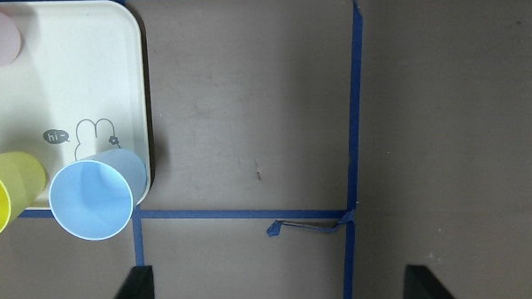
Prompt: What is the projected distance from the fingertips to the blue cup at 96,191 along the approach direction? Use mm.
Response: 270 mm along the approach axis.

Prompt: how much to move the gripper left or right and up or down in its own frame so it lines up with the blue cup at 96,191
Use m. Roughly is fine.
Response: It's 0.18 m left and 0.04 m down.

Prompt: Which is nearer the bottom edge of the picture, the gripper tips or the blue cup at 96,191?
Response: The gripper tips are nearer the bottom of the picture than the blue cup at 96,191.

